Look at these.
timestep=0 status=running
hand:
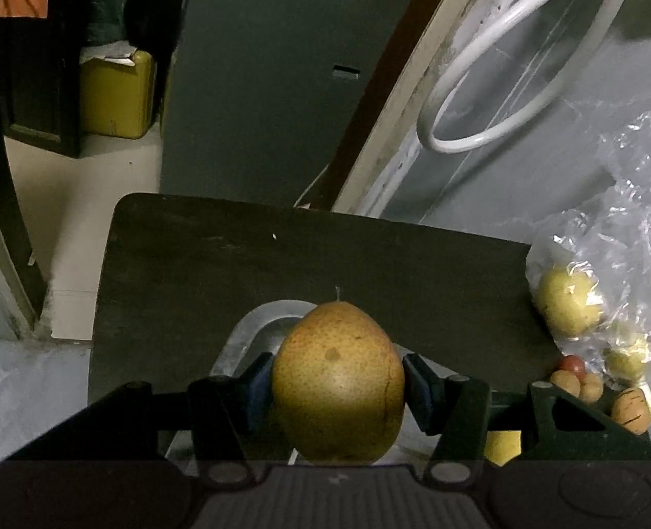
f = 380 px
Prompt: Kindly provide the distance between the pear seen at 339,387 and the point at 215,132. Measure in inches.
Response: 36.0 inches

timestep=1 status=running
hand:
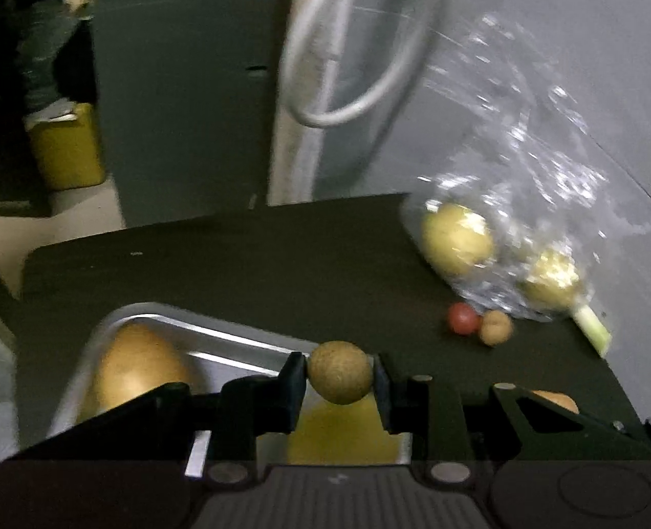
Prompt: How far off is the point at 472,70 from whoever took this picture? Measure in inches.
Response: 10.0 inches

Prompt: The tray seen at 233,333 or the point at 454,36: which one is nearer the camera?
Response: the tray seen at 233,333

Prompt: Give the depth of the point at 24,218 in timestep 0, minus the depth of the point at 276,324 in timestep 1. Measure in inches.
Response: 26.7 inches

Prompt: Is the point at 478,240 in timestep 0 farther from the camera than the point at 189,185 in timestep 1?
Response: no

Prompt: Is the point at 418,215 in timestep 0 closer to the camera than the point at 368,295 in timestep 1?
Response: no

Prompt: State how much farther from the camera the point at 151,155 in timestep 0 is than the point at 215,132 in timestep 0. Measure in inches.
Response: 15.6 inches

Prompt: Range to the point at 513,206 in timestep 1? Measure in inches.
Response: 10.0 inches

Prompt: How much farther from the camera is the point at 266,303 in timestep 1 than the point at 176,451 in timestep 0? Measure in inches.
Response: 5.2 inches

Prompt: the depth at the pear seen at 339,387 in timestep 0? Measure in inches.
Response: 4.7 inches

